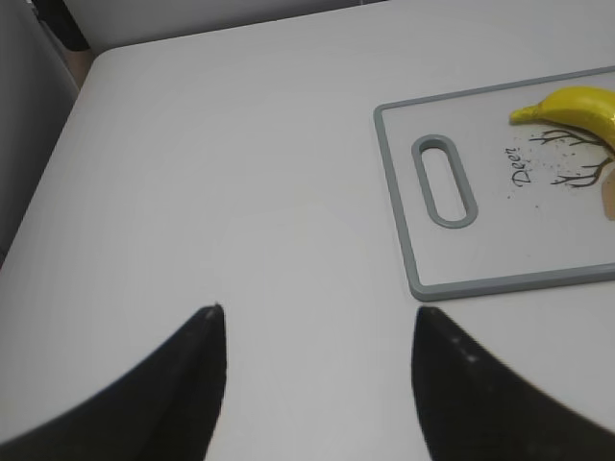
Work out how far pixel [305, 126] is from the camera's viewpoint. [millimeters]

508 millimeters

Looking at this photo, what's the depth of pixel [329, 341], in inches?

14 inches

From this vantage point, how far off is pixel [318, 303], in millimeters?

374 millimeters

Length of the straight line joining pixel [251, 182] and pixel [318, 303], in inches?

6 inches

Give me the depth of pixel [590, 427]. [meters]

0.07 meters

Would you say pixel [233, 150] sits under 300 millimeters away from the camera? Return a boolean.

False

